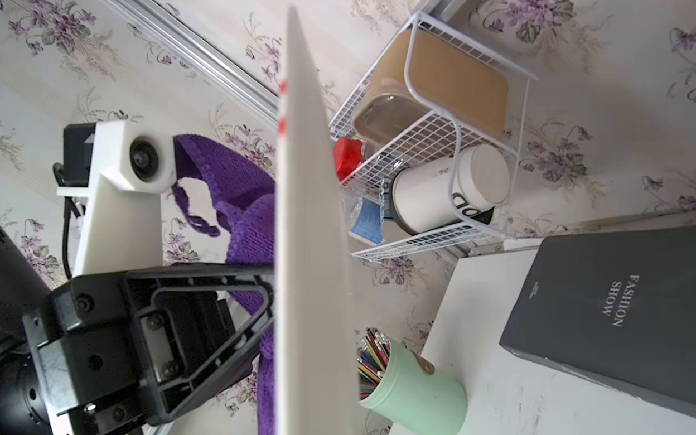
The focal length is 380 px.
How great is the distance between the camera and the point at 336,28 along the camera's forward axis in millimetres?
557

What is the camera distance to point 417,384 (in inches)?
21.70

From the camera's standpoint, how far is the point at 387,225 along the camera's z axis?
0.507 m

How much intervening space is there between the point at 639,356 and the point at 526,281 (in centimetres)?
19.0

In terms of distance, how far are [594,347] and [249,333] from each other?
0.431 metres

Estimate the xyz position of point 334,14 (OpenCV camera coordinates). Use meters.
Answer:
(-0.019, -0.253, 0.537)

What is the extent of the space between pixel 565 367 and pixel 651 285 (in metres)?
0.127

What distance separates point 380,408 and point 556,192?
0.409 metres

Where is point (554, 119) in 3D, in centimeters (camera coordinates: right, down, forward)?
(26.2, -11.3, 50.5)

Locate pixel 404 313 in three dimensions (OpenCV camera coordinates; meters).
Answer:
(0.124, 0.202, 0.826)

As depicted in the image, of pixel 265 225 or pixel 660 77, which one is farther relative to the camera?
pixel 660 77

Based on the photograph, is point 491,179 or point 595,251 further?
point 595,251

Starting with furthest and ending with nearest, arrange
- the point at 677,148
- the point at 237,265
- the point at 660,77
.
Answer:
the point at 677,148 → the point at 660,77 → the point at 237,265

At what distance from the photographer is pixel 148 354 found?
153mm

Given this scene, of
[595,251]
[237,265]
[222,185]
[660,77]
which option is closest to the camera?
[237,265]

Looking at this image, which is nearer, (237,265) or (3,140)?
(237,265)

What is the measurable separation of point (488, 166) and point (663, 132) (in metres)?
0.212

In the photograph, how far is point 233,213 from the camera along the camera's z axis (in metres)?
0.174

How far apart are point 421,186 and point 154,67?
0.547m

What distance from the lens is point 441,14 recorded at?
405 millimetres

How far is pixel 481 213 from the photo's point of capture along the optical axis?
42.0 centimetres

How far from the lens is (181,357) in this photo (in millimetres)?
158

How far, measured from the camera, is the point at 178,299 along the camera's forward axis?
16.5cm
